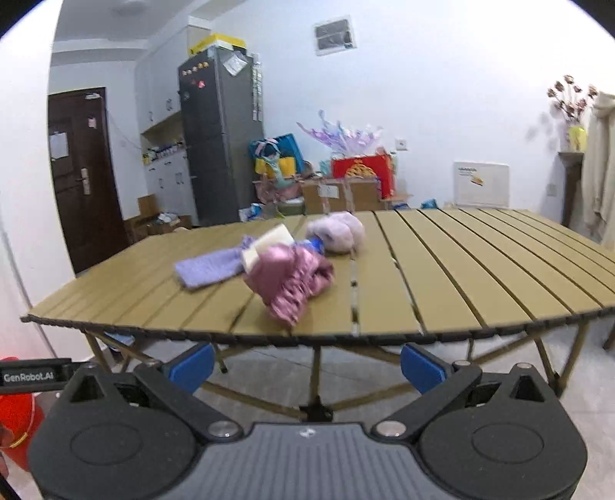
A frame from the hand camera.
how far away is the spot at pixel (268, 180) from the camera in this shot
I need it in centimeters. 217.8 cm
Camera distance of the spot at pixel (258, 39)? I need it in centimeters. 201.1 cm
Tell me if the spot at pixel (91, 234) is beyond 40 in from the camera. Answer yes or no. Yes
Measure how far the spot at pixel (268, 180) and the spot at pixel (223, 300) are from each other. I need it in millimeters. 2024 mm
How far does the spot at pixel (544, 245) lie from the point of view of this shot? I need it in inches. 15.0 in
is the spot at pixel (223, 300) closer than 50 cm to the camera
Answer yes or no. Yes
